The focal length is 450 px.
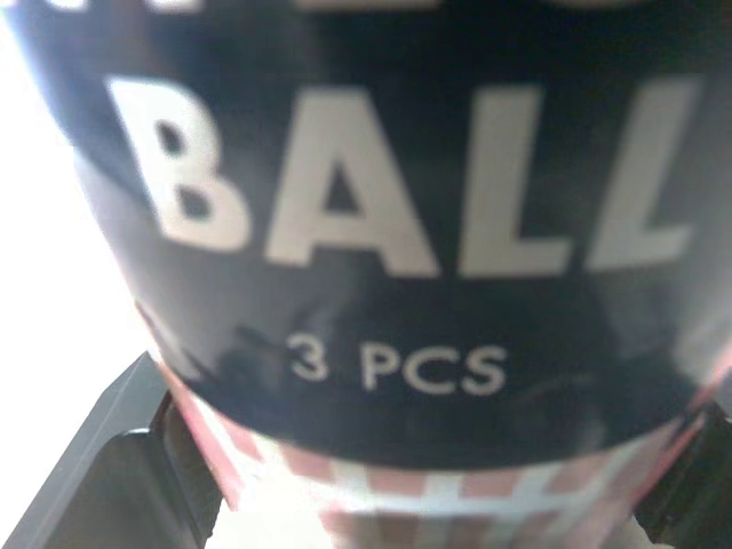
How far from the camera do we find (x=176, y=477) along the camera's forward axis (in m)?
0.064

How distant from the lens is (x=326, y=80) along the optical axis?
0.041 m

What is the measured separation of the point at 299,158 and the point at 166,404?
0.041 m

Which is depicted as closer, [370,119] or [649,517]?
[370,119]

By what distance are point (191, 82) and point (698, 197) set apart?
53 millimetres

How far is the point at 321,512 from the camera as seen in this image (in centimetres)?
6.0

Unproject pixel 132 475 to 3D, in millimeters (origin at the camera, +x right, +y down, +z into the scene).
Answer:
(-32, 27, 60)

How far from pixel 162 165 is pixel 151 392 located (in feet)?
0.108

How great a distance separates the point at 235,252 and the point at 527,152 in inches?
1.31

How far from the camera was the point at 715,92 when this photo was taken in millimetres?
39

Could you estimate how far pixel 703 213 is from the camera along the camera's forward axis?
0.153 ft

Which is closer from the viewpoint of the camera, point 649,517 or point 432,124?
point 432,124

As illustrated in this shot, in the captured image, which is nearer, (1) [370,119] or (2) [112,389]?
(1) [370,119]

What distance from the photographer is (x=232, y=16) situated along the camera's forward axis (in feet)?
0.132

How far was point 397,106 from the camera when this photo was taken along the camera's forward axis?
41 mm

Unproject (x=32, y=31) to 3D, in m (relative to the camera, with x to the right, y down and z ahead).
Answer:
(-0.036, -0.026, 0.048)

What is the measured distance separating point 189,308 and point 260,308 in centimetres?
1.2

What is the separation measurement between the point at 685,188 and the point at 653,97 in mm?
11

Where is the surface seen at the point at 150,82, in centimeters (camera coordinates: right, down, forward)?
(-2.2, -2.0, 4.6)

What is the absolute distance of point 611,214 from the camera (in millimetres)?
45

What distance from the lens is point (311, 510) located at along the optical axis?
2.37 inches
